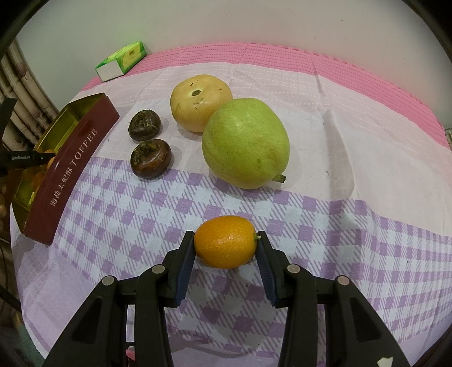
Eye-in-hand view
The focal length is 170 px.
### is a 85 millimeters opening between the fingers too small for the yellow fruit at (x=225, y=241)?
no

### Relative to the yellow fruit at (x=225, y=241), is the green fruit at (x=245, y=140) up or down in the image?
up

